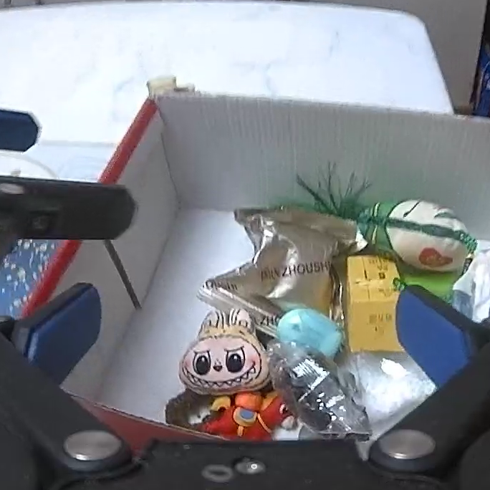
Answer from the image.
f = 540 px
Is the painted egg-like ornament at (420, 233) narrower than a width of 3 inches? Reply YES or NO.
YES
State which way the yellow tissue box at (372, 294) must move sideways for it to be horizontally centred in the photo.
left
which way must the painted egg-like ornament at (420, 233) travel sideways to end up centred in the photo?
left
